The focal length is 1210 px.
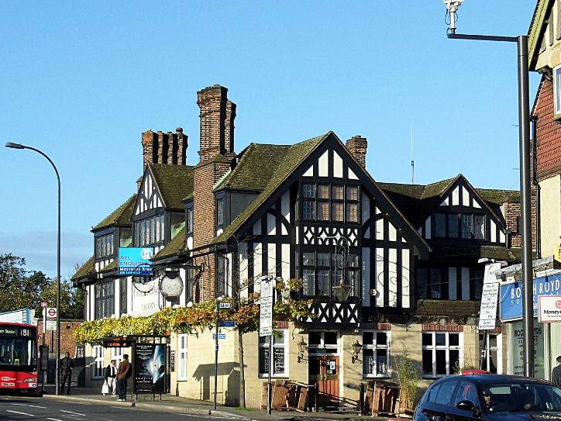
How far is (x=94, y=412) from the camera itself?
111 ft

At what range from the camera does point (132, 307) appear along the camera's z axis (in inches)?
2195

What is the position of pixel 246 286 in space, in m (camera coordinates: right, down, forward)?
(-1.25, 2.81, 44.80)

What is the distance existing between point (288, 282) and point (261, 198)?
3567 millimetres

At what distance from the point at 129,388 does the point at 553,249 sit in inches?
961

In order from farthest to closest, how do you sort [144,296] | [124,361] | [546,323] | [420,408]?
[144,296] → [124,361] → [546,323] → [420,408]

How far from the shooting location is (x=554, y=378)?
26.9m

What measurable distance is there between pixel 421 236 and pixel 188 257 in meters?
9.63

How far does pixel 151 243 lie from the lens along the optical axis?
55.5 meters

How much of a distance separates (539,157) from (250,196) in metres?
17.9

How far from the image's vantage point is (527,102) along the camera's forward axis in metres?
21.4

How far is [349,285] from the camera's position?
4632 cm

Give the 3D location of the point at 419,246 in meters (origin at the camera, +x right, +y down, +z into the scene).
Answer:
(5.61, 1.44, 48.79)

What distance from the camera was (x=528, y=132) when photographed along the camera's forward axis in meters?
21.3

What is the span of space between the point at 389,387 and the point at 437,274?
448 inches

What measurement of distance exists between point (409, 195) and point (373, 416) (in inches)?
672

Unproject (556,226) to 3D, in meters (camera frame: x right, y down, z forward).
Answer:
(7.11, 0.42, 31.13)

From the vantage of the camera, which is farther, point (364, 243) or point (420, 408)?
point (364, 243)

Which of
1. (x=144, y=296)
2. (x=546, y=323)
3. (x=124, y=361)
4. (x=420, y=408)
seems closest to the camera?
(x=420, y=408)

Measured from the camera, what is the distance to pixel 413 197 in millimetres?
54299

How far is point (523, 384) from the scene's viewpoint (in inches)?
684

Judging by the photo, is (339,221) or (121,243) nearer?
(339,221)

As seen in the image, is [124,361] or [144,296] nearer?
[124,361]
